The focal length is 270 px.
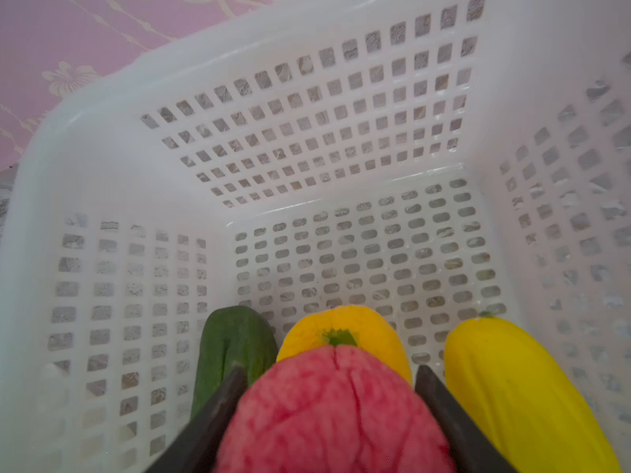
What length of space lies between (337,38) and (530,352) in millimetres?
159

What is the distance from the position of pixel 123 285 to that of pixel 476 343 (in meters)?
0.180

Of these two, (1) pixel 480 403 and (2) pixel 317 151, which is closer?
(1) pixel 480 403

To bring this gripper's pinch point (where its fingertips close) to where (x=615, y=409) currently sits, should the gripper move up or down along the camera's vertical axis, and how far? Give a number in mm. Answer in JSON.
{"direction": "down", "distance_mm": 19}

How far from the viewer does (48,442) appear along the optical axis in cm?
11.3

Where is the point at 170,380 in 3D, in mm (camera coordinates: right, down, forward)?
(-81, 76, 157)

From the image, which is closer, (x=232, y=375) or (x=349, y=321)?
(x=232, y=375)

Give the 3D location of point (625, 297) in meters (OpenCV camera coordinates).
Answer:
(0.120, 0.022, 0.096)

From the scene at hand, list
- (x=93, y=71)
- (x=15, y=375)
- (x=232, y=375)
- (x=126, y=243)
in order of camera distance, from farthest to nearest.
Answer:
(x=93, y=71) → (x=126, y=243) → (x=15, y=375) → (x=232, y=375)

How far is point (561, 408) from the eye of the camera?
0.105 m

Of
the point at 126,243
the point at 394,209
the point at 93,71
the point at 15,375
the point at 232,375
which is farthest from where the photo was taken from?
the point at 93,71

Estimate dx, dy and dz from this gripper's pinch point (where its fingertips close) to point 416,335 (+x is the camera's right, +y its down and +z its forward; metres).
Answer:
(0.057, 0.007, 0.063)

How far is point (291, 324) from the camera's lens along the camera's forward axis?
18.1 cm

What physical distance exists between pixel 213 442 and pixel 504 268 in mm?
166

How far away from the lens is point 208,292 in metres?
0.191

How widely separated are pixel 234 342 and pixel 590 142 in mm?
189

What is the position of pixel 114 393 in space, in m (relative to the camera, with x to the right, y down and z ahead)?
(-0.095, 0.069, 0.133)

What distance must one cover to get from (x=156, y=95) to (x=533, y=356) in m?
0.207

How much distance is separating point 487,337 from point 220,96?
17.0 centimetres

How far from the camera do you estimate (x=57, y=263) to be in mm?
123

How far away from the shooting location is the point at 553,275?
0.127m

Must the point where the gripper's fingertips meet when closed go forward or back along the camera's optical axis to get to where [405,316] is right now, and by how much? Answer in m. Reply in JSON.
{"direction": "forward", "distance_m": 0.067}

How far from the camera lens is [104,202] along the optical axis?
0.140 metres

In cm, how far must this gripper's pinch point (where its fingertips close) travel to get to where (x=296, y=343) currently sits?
3.5

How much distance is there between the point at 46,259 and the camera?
121 millimetres

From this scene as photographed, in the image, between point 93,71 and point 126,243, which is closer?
point 126,243

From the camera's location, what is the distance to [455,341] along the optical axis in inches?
5.31
